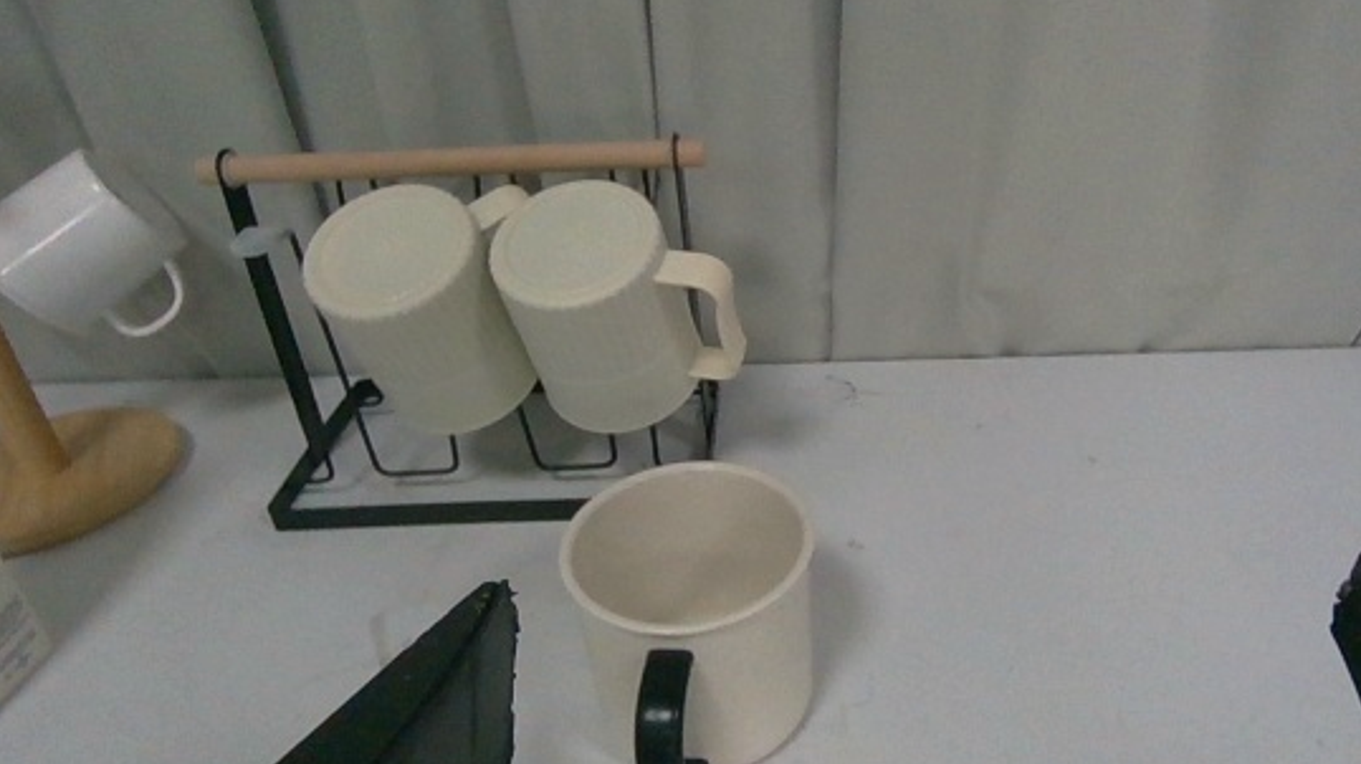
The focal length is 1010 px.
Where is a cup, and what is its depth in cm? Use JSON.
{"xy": [689, 552], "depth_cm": 43.8}
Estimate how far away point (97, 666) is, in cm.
44.5
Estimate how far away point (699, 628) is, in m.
0.340
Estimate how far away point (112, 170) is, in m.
0.510
